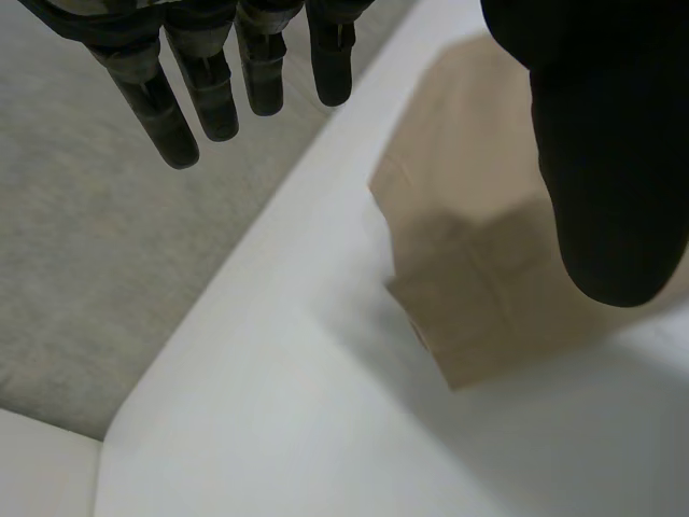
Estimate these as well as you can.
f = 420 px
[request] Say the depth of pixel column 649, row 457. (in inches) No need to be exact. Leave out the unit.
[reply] 7
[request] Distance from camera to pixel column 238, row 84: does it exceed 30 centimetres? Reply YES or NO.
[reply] YES
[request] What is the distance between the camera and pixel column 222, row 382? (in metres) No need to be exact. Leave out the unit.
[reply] 0.42
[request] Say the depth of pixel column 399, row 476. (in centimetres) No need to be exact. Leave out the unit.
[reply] 24
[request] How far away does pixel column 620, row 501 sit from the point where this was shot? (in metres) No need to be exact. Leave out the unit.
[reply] 0.16
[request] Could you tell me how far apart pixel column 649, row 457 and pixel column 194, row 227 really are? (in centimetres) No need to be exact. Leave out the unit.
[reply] 53
